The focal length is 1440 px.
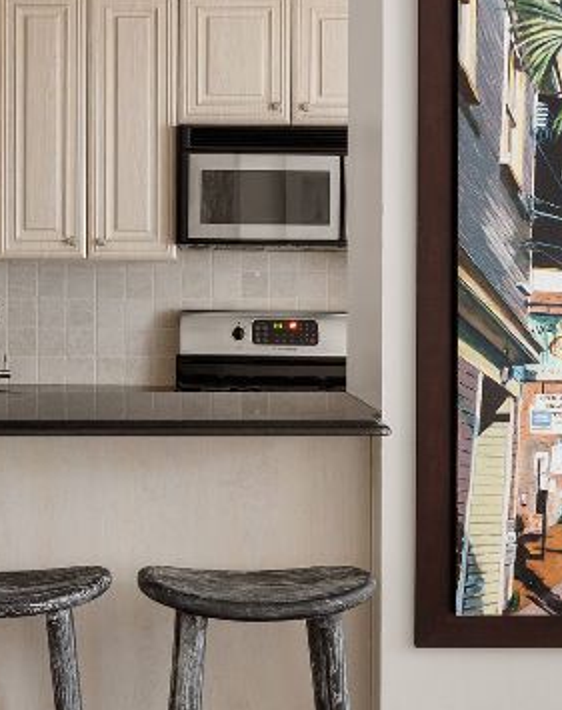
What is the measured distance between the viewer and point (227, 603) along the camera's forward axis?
8.35 ft

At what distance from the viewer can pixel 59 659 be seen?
2.59 metres

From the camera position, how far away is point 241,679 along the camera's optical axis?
9.60 feet

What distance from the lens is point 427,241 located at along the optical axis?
9.35 ft

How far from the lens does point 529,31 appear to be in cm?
282

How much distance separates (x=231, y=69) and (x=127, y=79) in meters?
0.35

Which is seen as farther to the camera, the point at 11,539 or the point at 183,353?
the point at 183,353

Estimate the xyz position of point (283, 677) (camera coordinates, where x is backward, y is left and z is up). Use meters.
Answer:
(-2.93, 0.00, -0.64)

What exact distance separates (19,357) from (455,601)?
8.70 ft

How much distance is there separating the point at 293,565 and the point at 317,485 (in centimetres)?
17

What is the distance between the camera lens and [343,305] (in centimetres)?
529

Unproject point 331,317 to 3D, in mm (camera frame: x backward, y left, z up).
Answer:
(-5144, -176, 136)

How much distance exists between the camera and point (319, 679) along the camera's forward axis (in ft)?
8.86

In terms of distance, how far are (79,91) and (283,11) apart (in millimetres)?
733

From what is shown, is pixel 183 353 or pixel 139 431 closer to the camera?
pixel 139 431

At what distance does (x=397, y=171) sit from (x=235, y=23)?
2086 mm

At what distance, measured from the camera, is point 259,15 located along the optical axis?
4762 mm

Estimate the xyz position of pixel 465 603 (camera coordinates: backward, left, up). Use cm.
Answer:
(-287, -36, -48)

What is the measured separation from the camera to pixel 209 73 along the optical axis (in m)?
4.76

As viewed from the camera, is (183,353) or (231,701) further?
(183,353)

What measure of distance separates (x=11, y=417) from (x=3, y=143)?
2.17 m
